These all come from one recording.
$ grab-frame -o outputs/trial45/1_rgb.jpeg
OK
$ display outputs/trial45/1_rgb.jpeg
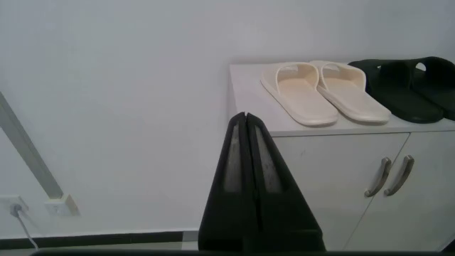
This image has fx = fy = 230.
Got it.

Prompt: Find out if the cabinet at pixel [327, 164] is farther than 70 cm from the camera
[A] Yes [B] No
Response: [B]

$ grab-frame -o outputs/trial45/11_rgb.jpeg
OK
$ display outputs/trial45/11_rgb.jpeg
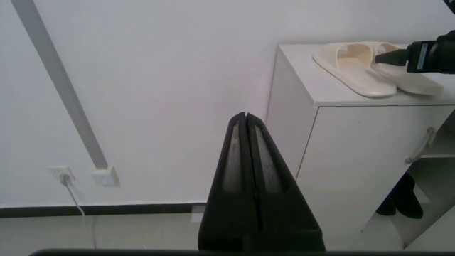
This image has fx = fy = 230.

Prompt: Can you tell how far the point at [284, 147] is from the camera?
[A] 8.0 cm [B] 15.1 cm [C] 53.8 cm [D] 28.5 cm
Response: [C]

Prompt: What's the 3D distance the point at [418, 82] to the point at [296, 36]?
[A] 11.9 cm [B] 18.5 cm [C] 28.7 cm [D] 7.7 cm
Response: [C]

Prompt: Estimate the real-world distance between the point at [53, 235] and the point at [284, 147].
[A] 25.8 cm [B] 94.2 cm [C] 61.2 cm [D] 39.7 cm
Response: [B]

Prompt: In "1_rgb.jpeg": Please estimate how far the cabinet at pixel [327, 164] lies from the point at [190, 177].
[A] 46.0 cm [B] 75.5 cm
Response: [A]

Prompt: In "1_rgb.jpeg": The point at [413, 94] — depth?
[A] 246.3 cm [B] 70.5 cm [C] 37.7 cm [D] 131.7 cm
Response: [C]

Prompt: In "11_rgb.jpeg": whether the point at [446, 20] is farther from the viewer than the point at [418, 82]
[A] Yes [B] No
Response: [A]

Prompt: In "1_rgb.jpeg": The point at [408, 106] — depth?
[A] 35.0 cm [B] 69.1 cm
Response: [A]

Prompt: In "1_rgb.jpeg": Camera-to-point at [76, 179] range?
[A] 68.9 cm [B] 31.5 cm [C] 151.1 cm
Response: [A]

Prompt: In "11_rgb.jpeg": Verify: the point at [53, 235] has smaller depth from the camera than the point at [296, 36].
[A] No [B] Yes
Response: [A]

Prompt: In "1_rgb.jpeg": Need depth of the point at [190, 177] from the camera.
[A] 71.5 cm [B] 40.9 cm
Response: [A]

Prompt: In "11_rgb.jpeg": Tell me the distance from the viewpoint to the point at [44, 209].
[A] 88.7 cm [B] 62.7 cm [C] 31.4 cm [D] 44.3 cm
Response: [A]

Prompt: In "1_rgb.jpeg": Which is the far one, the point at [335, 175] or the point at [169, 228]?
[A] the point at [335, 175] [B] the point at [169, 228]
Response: [B]

